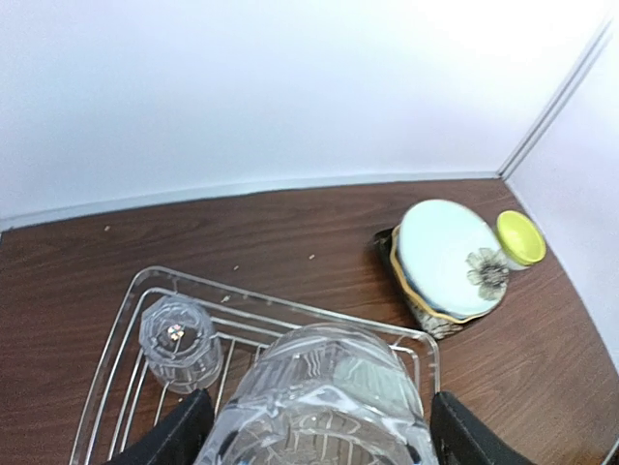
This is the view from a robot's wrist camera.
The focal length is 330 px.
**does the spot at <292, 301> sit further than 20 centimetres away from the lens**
yes

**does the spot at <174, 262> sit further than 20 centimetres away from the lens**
yes

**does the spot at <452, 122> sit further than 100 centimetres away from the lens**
no

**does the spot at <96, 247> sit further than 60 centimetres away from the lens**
no

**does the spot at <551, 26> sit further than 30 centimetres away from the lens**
yes

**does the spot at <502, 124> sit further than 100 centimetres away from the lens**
no

